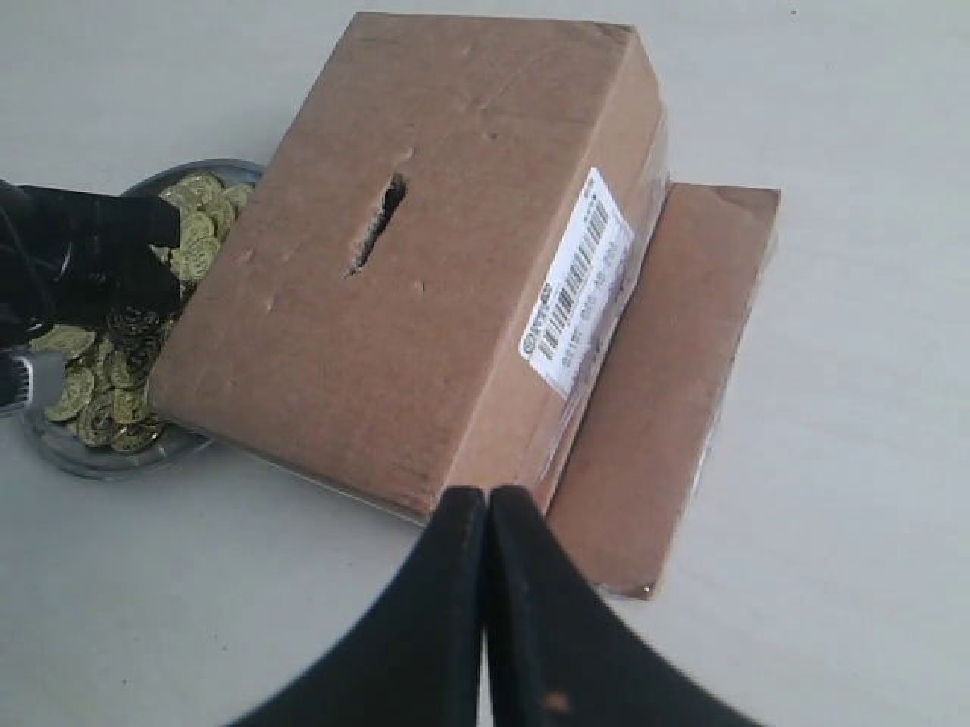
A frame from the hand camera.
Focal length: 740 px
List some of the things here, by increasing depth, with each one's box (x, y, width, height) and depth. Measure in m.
brown cardboard box: [150, 14, 515, 504], 0.261 m
brown cardboard box: [549, 185, 232, 412], 0.313 m
gold coin: [111, 423, 53, 31], 0.405 m
gold coin: [112, 388, 37, 38], 0.413 m
round metal tray: [21, 159, 241, 323], 0.413 m
gold coin: [77, 392, 41, 55], 0.414 m
gold coin: [106, 350, 43, 39], 0.423 m
gold coin: [45, 367, 50, 56], 0.427 m
gold coin: [91, 338, 24, 57], 0.432 m
gold coin: [179, 238, 42, 44], 0.440 m
gold coin: [30, 326, 67, 34], 0.444 m
gold coin: [180, 211, 35, 37], 0.451 m
gold coin: [205, 195, 31, 44], 0.452 m
gold coin: [223, 183, 32, 29], 0.453 m
gold coin: [159, 185, 43, 32], 0.463 m
gold coin: [177, 173, 46, 31], 0.466 m

